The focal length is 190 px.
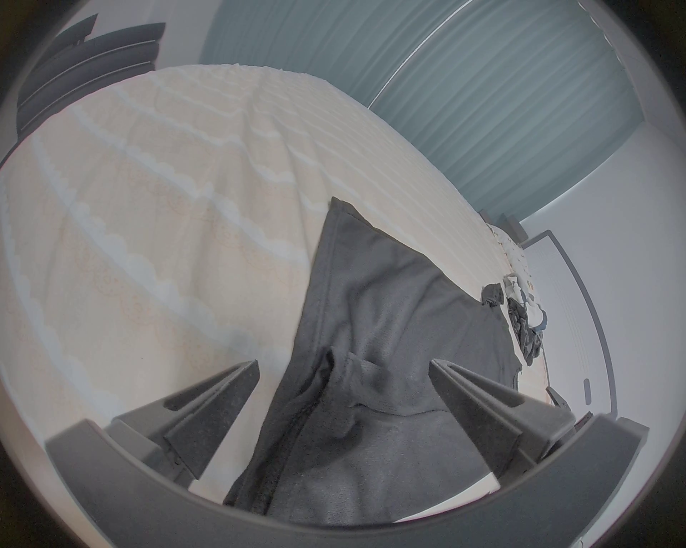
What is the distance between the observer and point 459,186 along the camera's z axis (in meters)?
1.363

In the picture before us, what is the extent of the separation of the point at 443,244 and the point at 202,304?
411 millimetres

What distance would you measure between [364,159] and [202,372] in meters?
0.413

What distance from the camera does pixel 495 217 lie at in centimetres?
148.6

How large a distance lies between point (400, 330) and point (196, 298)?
15.9 centimetres

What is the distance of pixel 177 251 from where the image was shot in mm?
97

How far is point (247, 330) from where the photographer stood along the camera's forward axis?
104mm

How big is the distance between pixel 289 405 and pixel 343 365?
4.1cm

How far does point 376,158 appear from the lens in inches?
15.49

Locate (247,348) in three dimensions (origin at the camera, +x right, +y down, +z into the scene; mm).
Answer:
(-57, 44, 99)

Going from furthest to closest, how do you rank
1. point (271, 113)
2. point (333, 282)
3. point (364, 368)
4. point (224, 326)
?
point (271, 113) > point (333, 282) > point (364, 368) > point (224, 326)

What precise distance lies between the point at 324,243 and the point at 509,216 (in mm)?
2184

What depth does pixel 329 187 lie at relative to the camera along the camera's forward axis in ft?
0.741

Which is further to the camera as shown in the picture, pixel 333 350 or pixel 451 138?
pixel 451 138

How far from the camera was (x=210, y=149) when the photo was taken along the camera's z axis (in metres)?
0.147

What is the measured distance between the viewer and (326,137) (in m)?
0.302

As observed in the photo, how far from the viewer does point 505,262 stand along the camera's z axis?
91.1cm

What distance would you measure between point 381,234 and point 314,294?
124 millimetres

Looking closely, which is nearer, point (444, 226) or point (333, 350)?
point (333, 350)

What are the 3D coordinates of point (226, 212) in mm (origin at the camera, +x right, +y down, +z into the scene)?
(-92, -50, 129)

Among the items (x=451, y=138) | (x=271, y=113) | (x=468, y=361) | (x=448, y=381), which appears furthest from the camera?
(x=451, y=138)

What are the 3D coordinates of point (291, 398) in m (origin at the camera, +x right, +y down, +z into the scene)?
(-0.028, 0.069, 0.090)

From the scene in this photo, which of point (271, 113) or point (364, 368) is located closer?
point (364, 368)
